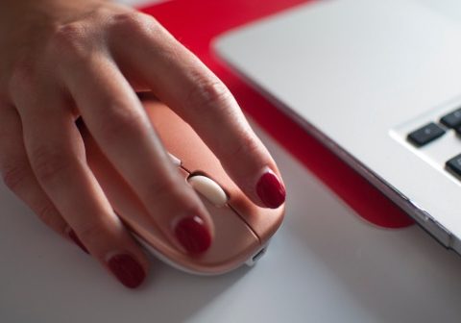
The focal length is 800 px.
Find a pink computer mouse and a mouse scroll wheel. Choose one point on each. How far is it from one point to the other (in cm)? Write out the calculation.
Pink computer mouse: at (212, 191), depth ≈ 30.2 cm
Mouse scroll wheel: at (208, 189), depth ≈ 30.2 cm
Gap across the image ≈ 0.2 cm
Depth gap = 30.2 - 30.2 = 0.0 cm
Distance = √(gap across the image² + depth gap²) = √(0.2² + 0.0²) = 0.2 cm
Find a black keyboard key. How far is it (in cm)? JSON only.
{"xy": [425, 135], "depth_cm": 33.0}
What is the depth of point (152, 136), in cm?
29.7
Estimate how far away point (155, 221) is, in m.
0.291
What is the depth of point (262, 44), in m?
0.403
